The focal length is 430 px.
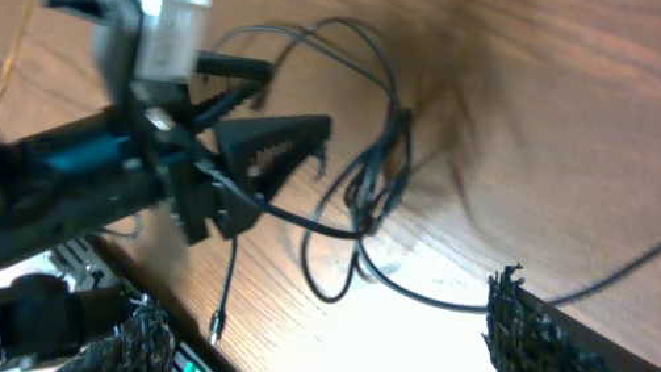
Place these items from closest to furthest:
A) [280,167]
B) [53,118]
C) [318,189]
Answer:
[280,167] → [318,189] → [53,118]

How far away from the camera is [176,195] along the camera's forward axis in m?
0.205

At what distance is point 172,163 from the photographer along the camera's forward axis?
7.99 inches

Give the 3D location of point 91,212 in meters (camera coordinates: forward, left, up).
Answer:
(0.207, 0.119, -0.013)

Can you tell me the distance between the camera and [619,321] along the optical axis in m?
0.290

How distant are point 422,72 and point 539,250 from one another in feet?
0.561

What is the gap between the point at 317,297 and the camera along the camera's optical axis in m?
0.403

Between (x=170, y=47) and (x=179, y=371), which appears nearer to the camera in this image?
(x=170, y=47)

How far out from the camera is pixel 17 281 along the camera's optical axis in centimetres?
40.8

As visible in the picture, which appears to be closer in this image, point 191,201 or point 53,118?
point 191,201

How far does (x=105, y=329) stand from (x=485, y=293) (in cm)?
39.6

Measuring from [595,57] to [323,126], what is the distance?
211 mm

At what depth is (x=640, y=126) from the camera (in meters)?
0.293

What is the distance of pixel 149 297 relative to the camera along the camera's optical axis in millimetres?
504

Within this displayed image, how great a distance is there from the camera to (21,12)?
74.6 cm

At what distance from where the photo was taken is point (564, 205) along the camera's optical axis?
1.019 feet

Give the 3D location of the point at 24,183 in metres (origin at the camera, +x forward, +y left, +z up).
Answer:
(0.185, 0.138, 0.001)

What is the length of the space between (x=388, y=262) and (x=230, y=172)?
8.11 inches

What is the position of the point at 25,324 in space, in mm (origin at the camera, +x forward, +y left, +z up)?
(392, 289, -131)

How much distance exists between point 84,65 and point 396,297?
58.9 centimetres

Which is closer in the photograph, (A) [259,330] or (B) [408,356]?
(B) [408,356]

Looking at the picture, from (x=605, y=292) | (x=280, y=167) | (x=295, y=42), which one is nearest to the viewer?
(x=280, y=167)

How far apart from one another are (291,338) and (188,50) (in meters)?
0.305
